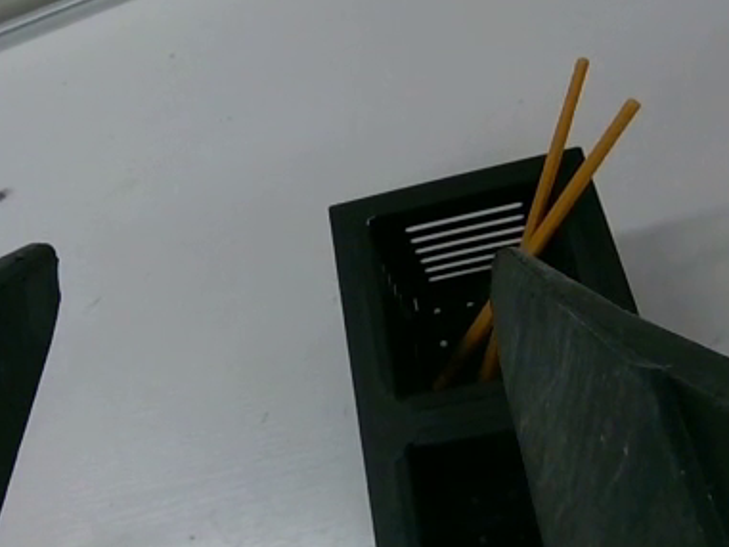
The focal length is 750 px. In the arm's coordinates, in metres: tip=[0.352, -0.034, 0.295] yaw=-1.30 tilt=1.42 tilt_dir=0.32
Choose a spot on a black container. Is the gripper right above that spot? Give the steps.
Black container: at (467, 546)
Spot straight below the gripper: (414, 422)
Offset right in the image ≈ 0.000 m
Offset up in the image ≈ -0.033 m
Image right, in the arm's axes = (cos(yaw), sin(yaw)) = (cos(-1.30), sin(-1.30)) = (0.267, -0.964)
Image up, in the arm's axes = (-sin(yaw), cos(yaw)) = (0.964, 0.267)
Move = offset right × image right + offset up × image up = 0.000 × (0.267, -0.964) + (-0.033) × (0.964, 0.267) = (-0.032, -0.009) m
New position = tip + move = (0.352, -0.034) + (-0.032, -0.009) = (0.320, -0.043) m
Distance to move = √((-0.032)² + (-0.009)²) = 0.033 m
Lined up (within 0.02 m)? 0.033 ≥ 0.02, so no
